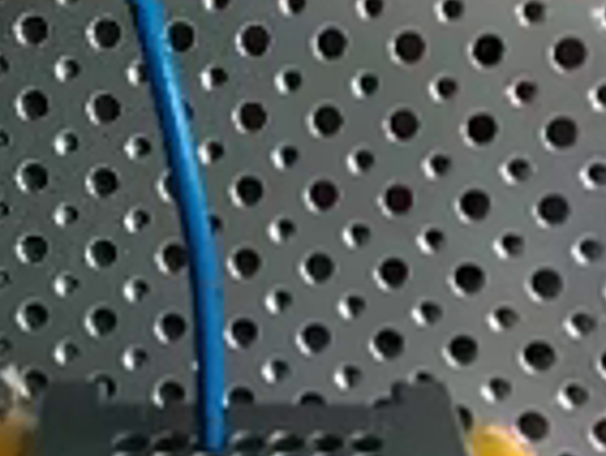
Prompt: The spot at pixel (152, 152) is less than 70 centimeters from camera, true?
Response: yep

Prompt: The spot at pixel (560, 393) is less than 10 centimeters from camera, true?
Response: nope

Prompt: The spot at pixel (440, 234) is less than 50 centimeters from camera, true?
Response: yep

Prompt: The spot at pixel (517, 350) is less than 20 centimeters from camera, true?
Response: nope

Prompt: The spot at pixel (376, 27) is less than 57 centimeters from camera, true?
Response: yep

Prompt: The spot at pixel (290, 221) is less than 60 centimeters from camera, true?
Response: yep

